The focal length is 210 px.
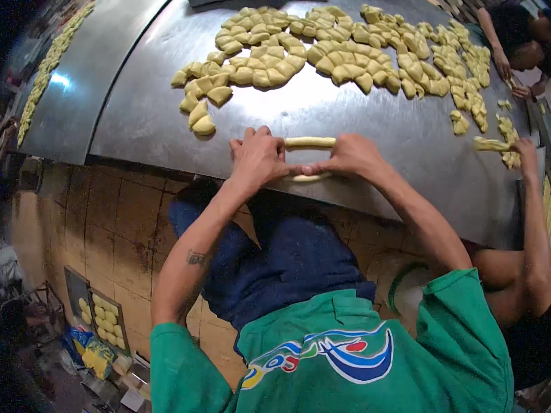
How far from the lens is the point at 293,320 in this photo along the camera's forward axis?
1.227 feet

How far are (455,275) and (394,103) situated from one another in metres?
0.379

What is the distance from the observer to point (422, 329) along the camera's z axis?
7.80 inches

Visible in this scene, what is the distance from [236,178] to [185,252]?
129 millimetres

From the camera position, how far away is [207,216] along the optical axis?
0.945 feet

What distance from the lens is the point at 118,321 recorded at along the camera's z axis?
118.3cm

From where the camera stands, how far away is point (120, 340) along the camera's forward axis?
1.186 meters

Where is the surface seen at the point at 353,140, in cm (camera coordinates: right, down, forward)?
(12.8, -11.2, 32.9)

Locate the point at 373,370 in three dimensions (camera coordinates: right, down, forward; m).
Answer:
(0.111, 0.198, 0.177)

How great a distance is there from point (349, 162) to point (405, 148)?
0.180 m

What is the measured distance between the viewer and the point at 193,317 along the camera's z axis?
1.265 metres

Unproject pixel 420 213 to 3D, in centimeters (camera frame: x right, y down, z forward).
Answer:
(22.0, 1.0, 26.8)

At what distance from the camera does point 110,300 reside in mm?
1160

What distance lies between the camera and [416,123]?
381 mm

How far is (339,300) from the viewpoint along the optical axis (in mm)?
370
